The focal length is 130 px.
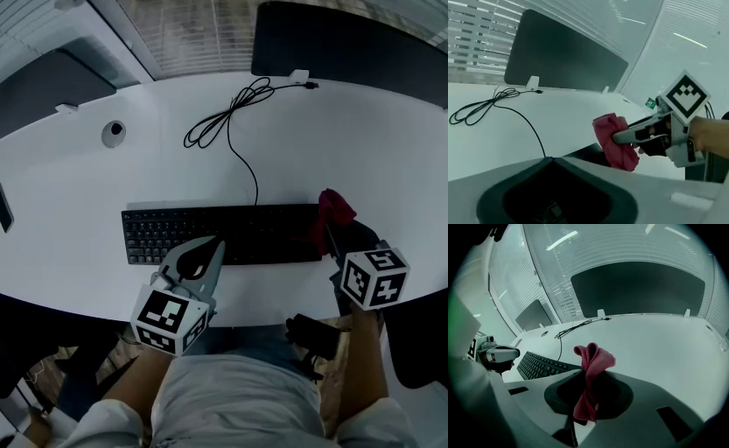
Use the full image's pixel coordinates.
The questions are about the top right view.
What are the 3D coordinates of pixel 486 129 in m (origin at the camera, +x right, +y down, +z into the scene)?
(-0.195, 0.040, 0.210)

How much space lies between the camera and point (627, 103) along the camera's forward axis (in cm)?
97.4

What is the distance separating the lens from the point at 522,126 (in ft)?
0.902

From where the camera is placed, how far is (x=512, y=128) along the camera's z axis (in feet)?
0.828

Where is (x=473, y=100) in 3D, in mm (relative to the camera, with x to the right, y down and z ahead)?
(-272, -20, 241)

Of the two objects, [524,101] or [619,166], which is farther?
[524,101]

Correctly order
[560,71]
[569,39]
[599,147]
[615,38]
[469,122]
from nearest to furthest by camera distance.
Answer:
[469,122] → [599,147] → [569,39] → [560,71] → [615,38]

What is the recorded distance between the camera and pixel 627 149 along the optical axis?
0.968ft

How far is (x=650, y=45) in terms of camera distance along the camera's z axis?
1028 mm

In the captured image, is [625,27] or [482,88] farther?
[625,27]

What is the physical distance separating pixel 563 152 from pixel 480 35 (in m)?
0.370

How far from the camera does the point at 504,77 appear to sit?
1.108ft

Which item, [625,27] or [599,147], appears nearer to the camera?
[599,147]

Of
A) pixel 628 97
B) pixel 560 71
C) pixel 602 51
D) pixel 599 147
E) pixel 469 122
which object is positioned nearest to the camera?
pixel 469 122

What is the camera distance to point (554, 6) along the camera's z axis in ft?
1.135

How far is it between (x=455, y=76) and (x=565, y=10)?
0.428m

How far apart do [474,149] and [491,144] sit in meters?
0.031

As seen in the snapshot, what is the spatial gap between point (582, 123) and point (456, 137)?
33.5cm

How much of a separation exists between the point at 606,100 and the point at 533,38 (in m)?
0.527

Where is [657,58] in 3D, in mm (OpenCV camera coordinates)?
(577, -413, 1012)

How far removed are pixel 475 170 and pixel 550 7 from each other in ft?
1.566

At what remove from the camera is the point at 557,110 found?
1.346 feet

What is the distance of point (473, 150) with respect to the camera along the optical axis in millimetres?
162
